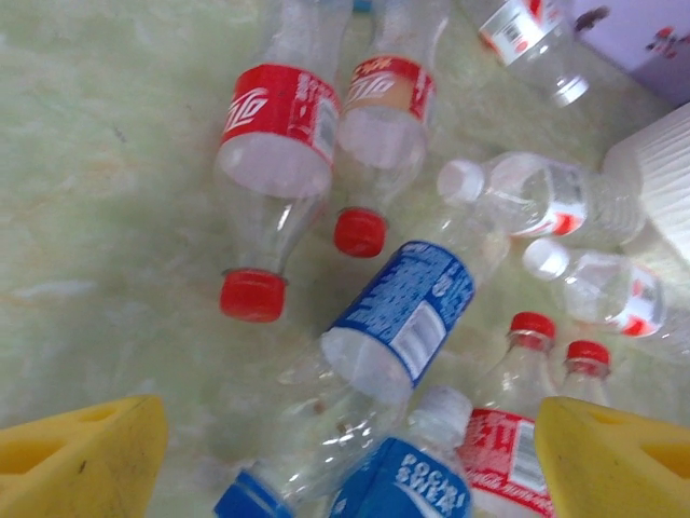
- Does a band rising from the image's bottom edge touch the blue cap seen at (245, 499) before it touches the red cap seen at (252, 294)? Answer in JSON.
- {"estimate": "yes"}
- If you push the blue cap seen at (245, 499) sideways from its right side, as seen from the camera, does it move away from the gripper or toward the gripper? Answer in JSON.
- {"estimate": "away from the gripper"}
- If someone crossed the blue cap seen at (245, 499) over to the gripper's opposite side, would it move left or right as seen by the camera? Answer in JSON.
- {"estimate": "right"}
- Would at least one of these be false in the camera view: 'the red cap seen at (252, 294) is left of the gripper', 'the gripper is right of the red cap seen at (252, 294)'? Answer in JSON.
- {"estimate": "no"}
